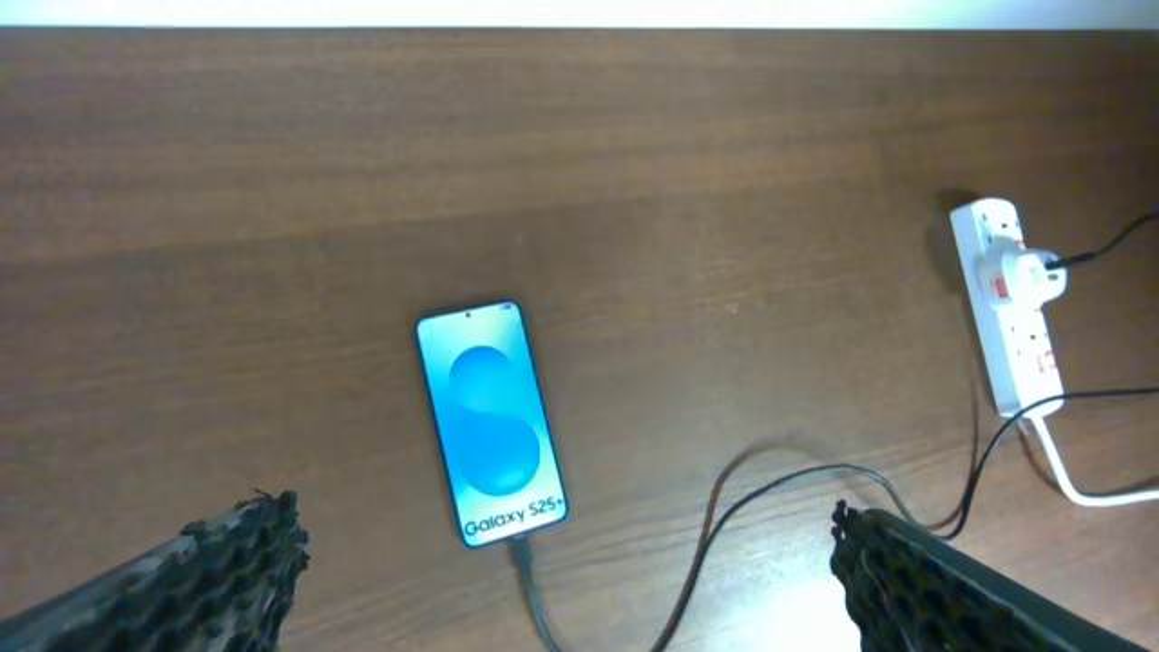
The distance between the lens and the phone is 40 cm.
The distance between the lens and the socket is 55 cm.
Width-wise, the phone comes in at 7 cm.
